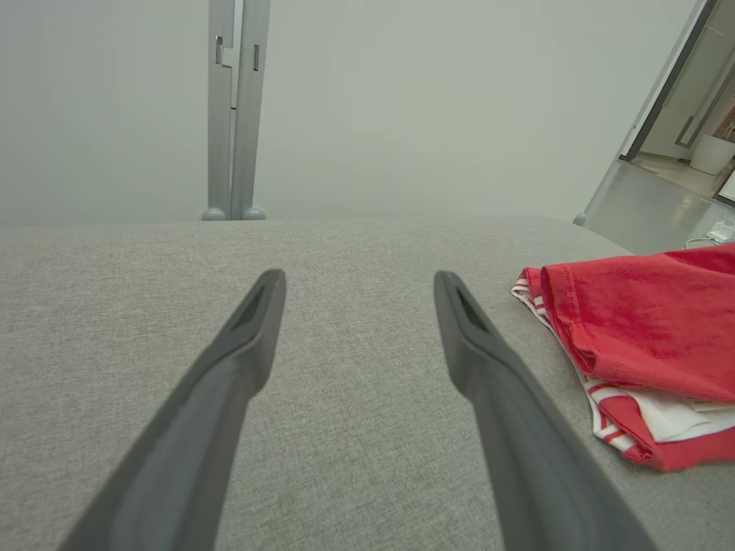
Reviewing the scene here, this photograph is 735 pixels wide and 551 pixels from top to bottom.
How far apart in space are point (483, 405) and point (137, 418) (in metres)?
0.162

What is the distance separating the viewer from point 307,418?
7.38 inches

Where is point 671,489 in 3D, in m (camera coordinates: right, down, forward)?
(0.171, 0.121, 0.213)

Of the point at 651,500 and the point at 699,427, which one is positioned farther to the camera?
the point at 699,427

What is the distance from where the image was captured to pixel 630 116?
0.957 m

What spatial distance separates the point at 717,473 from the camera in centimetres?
23.2

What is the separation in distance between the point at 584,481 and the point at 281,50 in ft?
2.047

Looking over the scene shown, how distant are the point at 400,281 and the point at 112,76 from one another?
1.568 feet

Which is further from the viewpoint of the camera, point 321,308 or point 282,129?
point 282,129

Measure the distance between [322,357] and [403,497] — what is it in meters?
0.085

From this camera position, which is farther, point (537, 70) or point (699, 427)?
point (537, 70)

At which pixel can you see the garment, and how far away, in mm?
[685, 321], 267 mm

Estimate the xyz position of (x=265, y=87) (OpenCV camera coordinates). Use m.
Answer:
(-0.158, -0.291, 0.555)

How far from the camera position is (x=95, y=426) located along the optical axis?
15.8cm

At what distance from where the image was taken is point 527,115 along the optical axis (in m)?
0.810

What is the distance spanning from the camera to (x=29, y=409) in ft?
0.512

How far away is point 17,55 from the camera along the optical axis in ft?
1.320

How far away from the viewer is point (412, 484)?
0.175 meters
